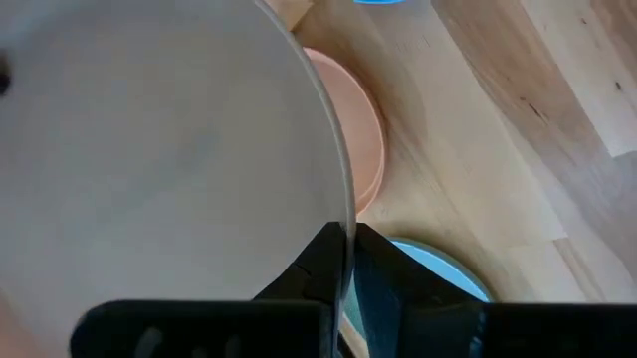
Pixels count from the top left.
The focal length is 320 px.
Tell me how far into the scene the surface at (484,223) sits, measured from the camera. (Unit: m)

0.271

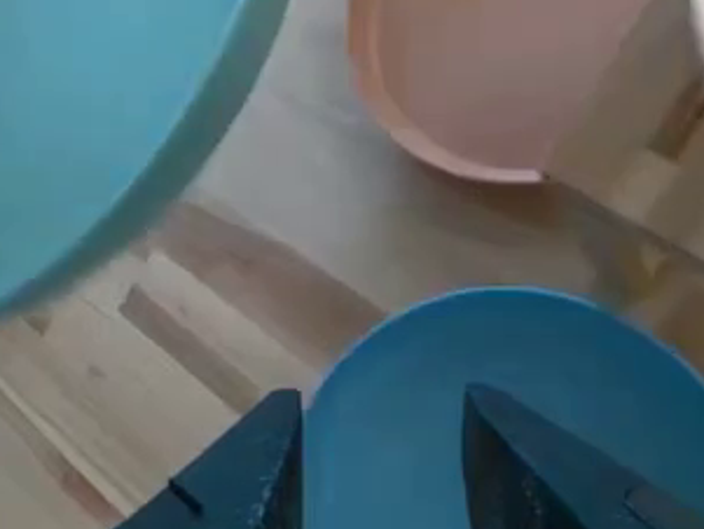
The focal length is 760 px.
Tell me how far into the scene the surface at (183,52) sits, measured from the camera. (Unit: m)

0.185

